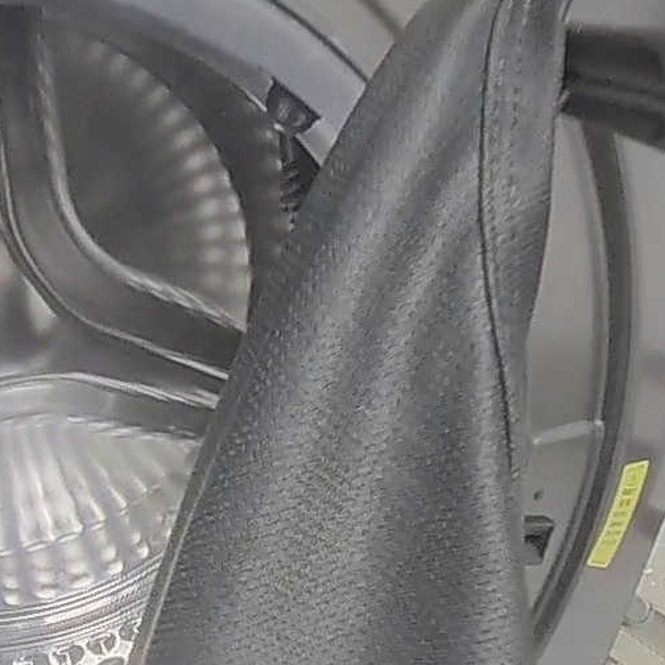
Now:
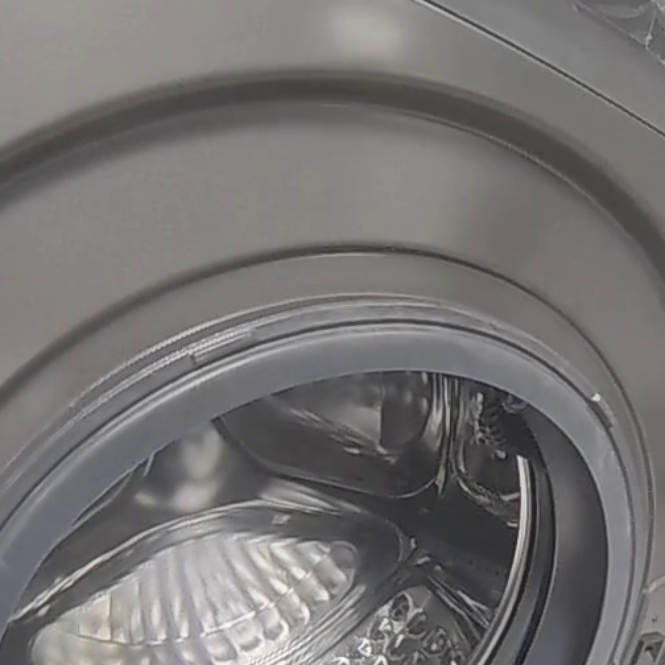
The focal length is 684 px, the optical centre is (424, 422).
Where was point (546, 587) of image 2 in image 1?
hidden
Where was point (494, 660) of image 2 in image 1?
hidden
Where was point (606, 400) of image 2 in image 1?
hidden
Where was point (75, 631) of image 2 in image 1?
out of view
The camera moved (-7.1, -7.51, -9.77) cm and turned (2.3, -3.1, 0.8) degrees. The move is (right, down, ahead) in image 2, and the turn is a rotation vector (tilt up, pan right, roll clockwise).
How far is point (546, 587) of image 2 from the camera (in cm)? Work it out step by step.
Same point in image 1: hidden, so can't triangulate
Depth by eye ~ 38.7 cm
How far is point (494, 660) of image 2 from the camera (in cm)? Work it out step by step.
Same point in image 1: hidden, so can't triangulate
Depth by eye ~ 41.8 cm
